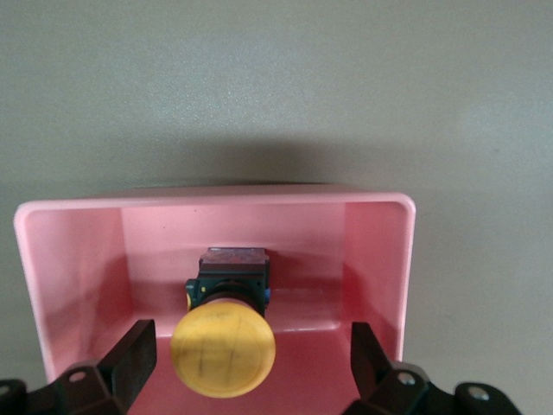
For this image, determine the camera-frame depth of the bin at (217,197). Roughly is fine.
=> 124 mm
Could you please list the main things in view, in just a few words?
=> Pink bin, dark object with yellow round face, black gripper fingers
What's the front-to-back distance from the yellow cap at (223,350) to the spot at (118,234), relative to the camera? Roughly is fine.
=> 63 mm
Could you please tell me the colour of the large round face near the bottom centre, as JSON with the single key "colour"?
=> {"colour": "yellow"}
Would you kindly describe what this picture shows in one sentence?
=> A pink bin on a plain greyish surface holds a dark object with a round yellow face, with two black gripper fingers reaching in from the bottom edge.
